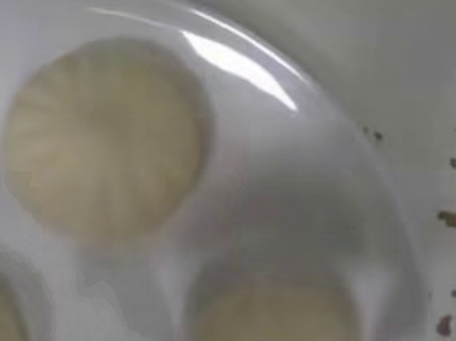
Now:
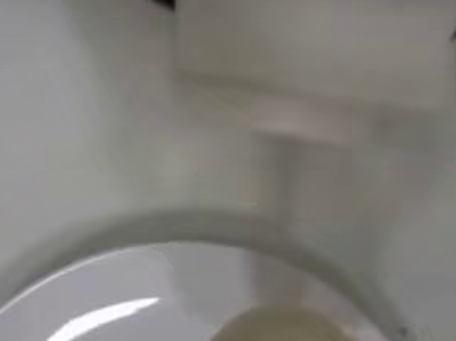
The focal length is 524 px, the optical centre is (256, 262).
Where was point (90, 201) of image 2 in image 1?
out of view
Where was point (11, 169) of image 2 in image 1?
out of view
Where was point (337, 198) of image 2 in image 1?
out of view
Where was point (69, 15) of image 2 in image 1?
out of view
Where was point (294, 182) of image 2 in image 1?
out of view
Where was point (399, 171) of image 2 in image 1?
out of view
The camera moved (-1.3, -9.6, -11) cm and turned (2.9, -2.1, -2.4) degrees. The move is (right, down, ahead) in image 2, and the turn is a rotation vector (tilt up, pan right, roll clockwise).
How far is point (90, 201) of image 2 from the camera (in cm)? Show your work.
Same point in image 1: out of view, so can't triangulate
Depth ~ 34.9 cm
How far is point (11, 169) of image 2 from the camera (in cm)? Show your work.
Same point in image 1: out of view, so can't triangulate
Depth ~ 34.3 cm
